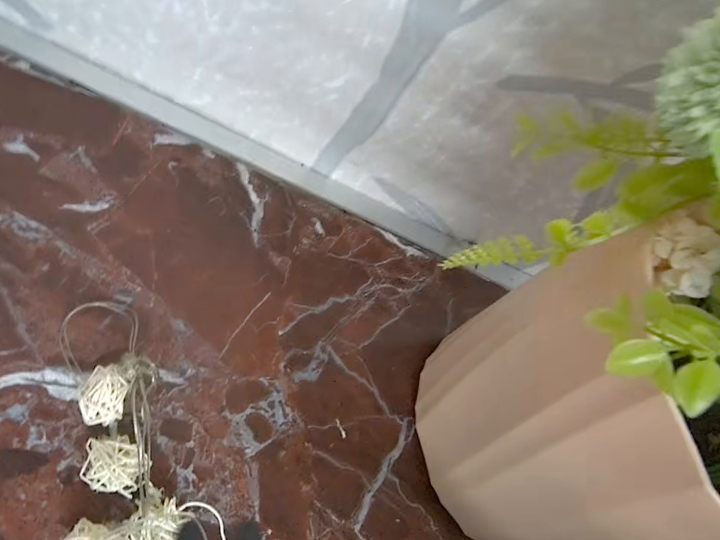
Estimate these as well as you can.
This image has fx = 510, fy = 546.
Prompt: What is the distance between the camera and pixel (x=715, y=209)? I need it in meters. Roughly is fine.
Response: 0.24 m

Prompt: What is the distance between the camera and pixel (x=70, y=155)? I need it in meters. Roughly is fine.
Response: 0.31 m

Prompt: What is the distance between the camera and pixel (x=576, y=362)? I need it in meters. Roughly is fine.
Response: 0.27 m

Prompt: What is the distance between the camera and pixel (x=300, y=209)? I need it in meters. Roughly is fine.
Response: 0.40 m

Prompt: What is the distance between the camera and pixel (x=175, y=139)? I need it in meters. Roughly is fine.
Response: 0.36 m

